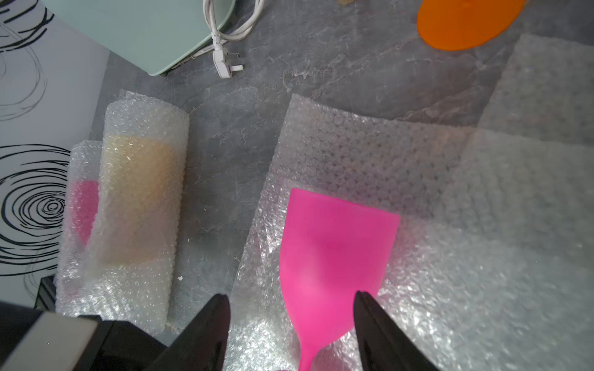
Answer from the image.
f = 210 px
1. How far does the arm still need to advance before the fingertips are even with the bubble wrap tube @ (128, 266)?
5.3 inches
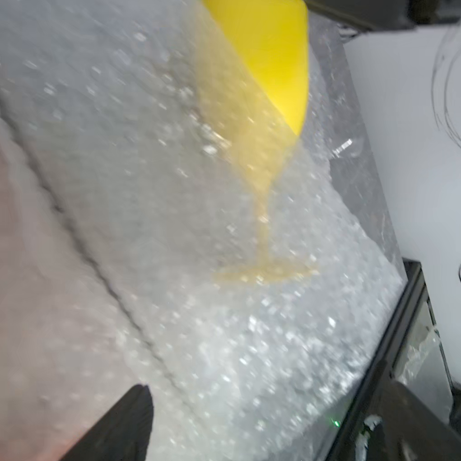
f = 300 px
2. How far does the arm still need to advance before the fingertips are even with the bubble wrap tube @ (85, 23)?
5.3 inches
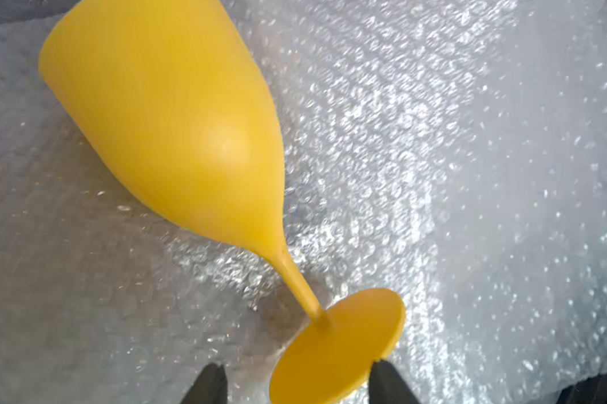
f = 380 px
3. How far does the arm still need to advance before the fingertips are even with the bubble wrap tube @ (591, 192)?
3.6 inches
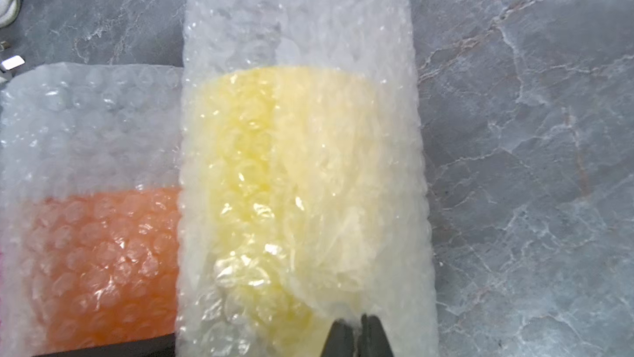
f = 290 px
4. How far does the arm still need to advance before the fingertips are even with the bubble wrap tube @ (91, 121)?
2.7 inches
